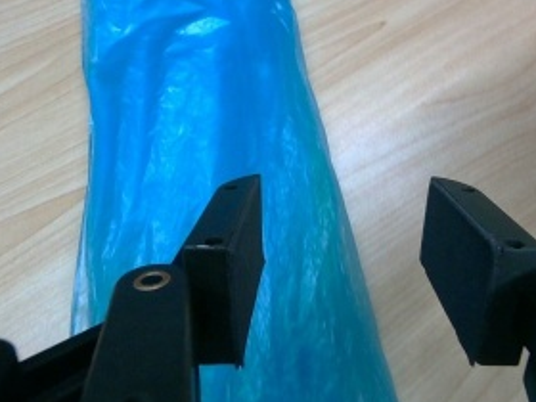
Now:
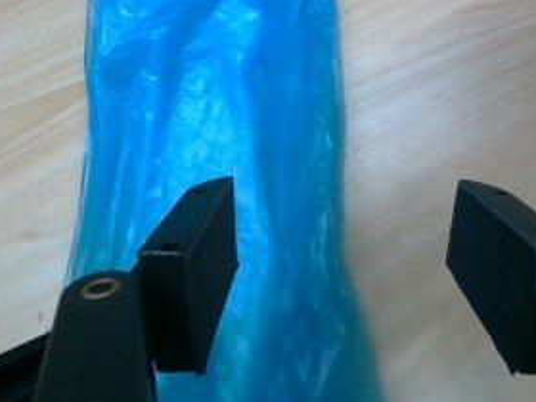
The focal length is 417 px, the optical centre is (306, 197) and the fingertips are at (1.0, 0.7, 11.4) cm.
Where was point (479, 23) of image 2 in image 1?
[444, 116]
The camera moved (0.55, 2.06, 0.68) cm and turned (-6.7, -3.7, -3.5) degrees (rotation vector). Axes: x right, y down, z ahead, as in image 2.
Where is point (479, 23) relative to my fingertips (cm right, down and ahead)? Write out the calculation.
Same point in image 1: (444, 116)
Lens distortion: small
Without the rotation = (444, 116) rotated by (6.7, 3.7, 3.5) degrees = (486, 71)
Parallax in y = 71 − 23 = 48 px
Pixels from centre = 71 − 197 = -126 px
Depth = (focal length × move down − pixels from centre × move ahead) / parallax = (417 × 2.06 − (-126) × 0.68) / 48 = (859.02 − (-85.68)) / 48 = 944.7 / 48 = 19.7 cm
Right of the camera = (x − centre x) × depth / focal length = (479 − 306) × 19.7 / 417 = 8.2 cm
Down from the camera = (y − centre y) × depth / focal length = (23 − 197) × 19.7 / 417 = -8.2 cm
From the fingertips = (right, down, depth) − fingertips = (8.2, -8.2, 19.7) − (1.0, 0.7, 11.4) = (7.2, -8.9, 8.3) cm
Is that point where the fingertips would close? no
